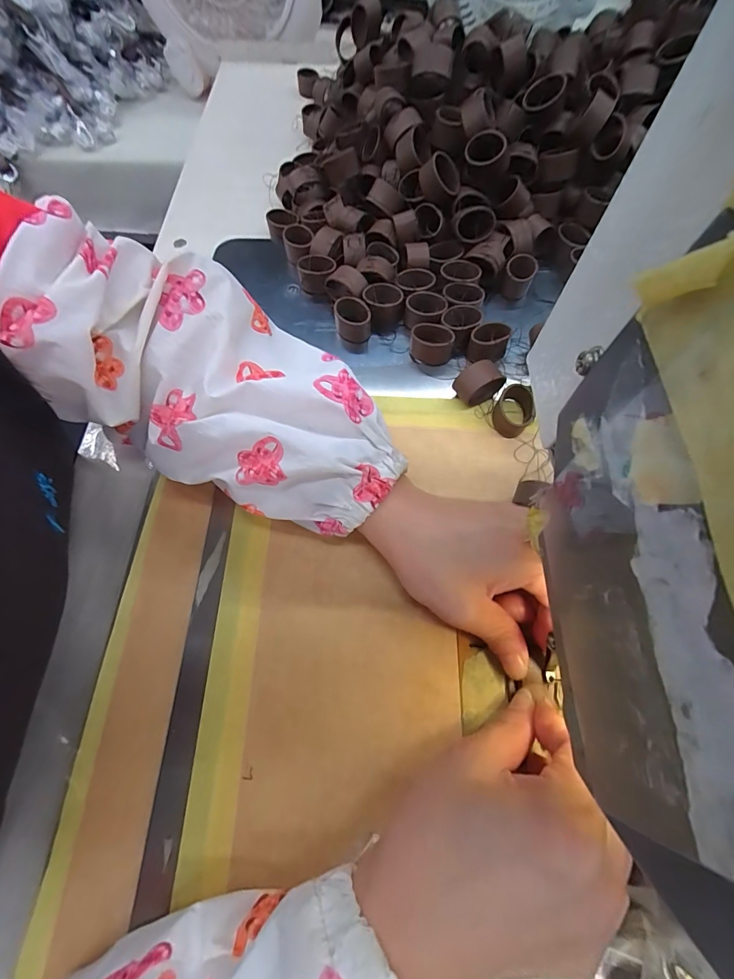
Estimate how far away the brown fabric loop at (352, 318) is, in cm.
30.4
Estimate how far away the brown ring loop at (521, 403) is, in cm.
26.8
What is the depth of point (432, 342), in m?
0.28
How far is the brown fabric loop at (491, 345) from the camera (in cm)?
29.3
